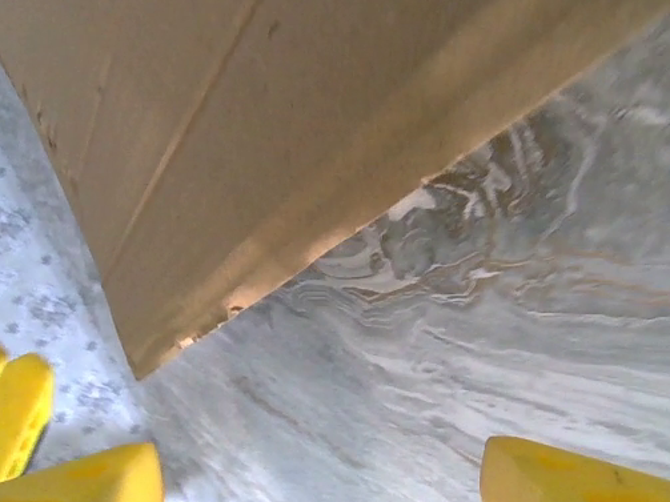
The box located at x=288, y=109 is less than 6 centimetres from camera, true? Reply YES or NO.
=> NO
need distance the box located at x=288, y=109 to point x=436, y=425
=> Approx. 15.9 centimetres
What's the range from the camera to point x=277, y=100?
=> Approx. 10.5 centimetres
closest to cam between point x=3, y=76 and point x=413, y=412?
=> Point x=413, y=412
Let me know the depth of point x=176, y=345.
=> Approx. 18.5 centimetres
